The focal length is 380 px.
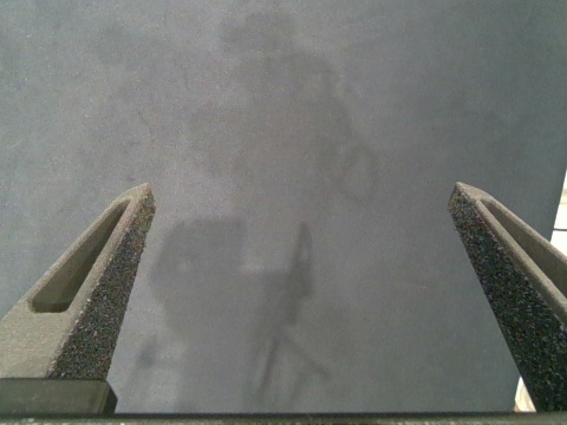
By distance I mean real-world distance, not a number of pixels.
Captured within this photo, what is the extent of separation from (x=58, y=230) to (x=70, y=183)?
0.038 meters

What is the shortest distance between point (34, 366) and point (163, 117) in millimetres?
265

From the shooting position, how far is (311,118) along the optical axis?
327 mm

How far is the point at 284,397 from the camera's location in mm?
323

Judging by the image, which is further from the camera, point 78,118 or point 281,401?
point 281,401

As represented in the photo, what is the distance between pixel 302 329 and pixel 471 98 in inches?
10.21

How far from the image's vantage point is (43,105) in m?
0.284

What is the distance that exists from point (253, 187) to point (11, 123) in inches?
7.52

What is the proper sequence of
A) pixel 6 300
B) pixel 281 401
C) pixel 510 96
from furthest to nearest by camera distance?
pixel 510 96 → pixel 281 401 → pixel 6 300

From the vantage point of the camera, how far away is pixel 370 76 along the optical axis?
33.8cm

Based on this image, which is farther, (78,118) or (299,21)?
(299,21)

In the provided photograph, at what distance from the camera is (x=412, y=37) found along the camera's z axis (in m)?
0.346

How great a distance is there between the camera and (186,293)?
0.307 metres

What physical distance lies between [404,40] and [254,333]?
0.287m

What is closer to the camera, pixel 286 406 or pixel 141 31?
pixel 141 31

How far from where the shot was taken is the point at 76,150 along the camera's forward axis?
28.9 centimetres

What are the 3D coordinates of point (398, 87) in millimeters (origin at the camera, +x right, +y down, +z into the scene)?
(101, -110, 343)

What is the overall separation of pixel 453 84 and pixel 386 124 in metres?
0.076

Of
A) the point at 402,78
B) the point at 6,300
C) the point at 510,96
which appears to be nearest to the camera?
the point at 6,300

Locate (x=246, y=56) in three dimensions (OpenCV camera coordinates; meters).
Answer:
(-0.031, -0.130, 0.316)

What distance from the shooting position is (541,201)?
14.71 inches

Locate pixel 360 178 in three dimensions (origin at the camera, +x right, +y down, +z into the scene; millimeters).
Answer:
(67, -29, 336)

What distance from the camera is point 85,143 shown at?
0.291 metres
